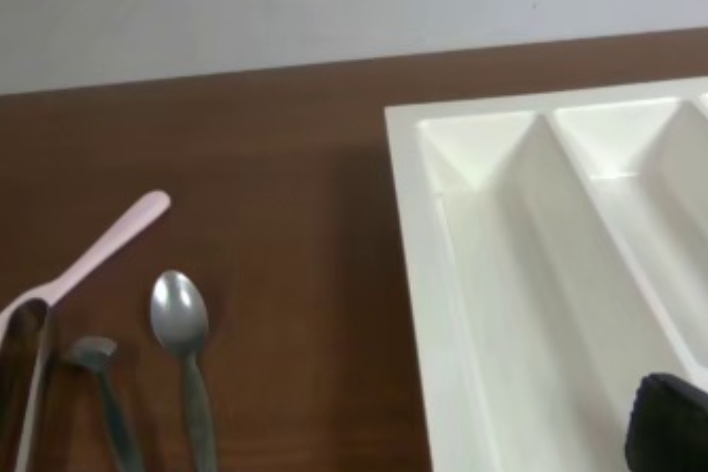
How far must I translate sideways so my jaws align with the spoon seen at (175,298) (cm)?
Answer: Left: 6.4 centimetres.
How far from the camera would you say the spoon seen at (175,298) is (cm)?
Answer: 33.1 centimetres.
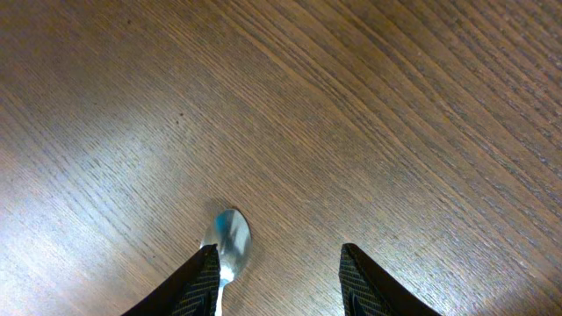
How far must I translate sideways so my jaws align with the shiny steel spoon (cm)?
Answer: Left: 3.0 centimetres.
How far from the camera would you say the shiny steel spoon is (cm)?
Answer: 16.0 centimetres.
